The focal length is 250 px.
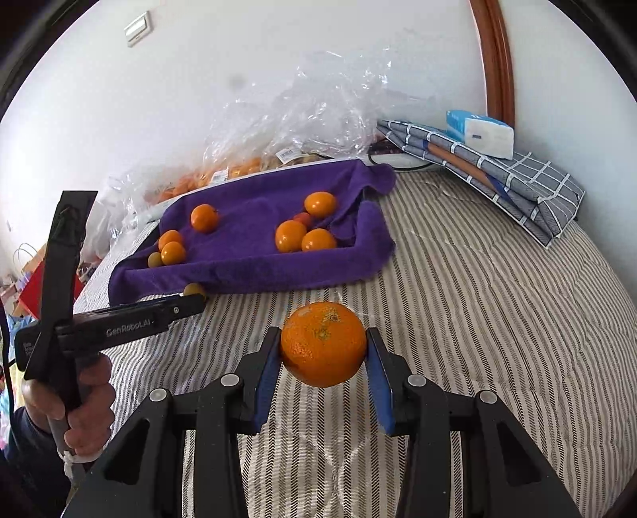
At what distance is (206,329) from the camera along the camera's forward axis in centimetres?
20.3

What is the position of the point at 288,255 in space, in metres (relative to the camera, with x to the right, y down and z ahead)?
(-0.028, -0.013, 0.195)

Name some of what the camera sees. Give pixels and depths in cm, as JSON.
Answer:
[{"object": "striped bedcover", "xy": [498, 319], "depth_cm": 15.1}, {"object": "tissue pack", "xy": [484, 134], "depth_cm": 26.6}]

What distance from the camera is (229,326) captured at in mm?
200

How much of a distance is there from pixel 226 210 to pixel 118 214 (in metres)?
0.285

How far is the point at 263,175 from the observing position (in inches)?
14.05

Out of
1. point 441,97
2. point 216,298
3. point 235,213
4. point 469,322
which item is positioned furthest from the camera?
point 441,97

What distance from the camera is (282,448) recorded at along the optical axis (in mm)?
121

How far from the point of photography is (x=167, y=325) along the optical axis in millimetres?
135

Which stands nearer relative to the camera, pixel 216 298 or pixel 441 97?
pixel 216 298

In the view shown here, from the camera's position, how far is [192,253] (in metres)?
0.296

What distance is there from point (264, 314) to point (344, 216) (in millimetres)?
130

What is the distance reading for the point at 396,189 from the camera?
1.039 ft

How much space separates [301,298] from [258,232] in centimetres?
12.2

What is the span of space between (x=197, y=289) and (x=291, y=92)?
1.355ft

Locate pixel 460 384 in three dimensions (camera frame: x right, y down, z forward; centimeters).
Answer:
(8.7, 7.2, 12.6)

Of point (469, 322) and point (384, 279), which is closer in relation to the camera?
point (469, 322)

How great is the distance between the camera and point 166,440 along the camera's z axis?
0.047 m
